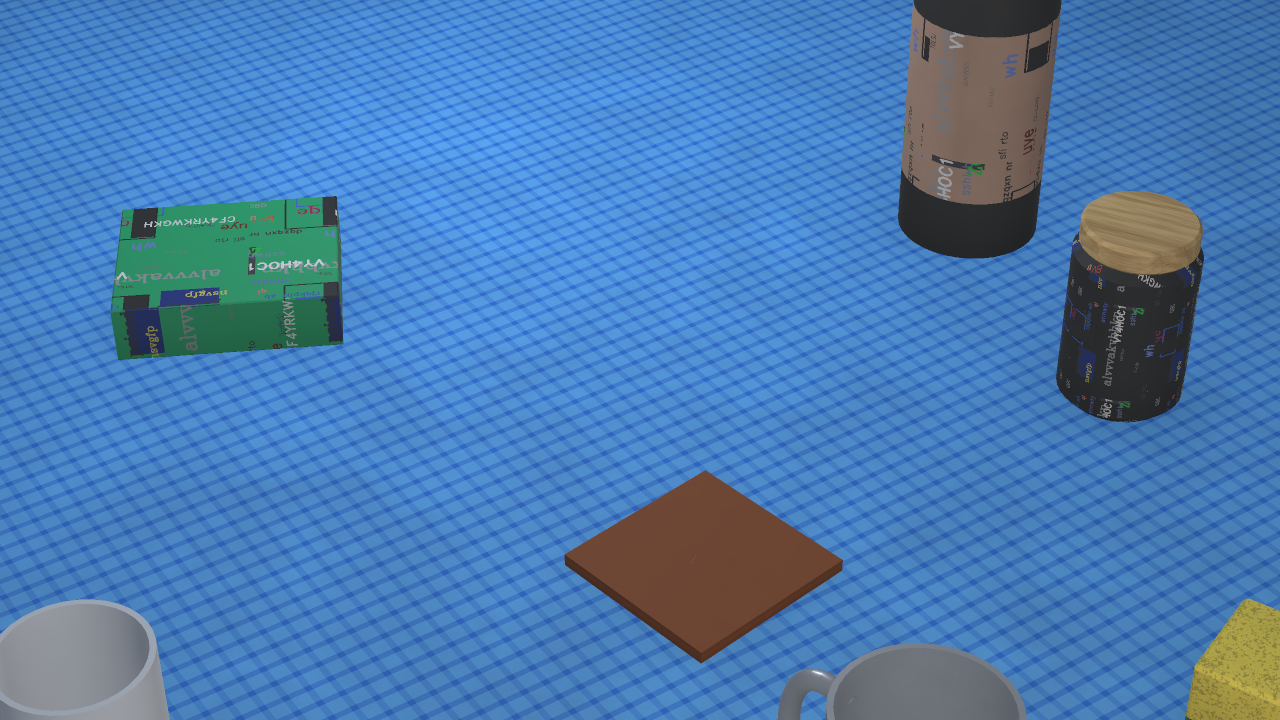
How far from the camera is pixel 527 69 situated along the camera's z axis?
5.439ft

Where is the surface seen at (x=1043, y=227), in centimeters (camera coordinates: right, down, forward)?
(25.7, -8.4, 148.7)

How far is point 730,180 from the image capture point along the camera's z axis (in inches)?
60.44

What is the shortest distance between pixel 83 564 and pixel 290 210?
303mm

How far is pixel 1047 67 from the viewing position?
4.591ft

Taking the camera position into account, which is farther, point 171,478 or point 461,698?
point 171,478

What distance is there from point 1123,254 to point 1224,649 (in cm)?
24.3

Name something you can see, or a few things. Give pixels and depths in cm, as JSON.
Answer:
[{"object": "box", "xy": [228, 278], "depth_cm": 138.1}, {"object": "tile", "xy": [703, 565], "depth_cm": 121.3}]

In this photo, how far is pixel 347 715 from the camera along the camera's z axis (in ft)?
3.726

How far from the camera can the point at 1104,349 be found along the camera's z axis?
4.236ft

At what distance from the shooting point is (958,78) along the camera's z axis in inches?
54.65

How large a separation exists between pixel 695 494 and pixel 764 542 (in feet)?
0.176

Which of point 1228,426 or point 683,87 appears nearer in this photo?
point 1228,426

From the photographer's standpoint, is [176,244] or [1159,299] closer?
[1159,299]

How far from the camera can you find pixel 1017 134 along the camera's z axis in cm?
141.1

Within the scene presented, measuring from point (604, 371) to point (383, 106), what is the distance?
0.348 m

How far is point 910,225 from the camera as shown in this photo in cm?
147.1

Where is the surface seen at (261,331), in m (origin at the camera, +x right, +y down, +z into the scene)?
(-0.223, -0.017, 1.374)
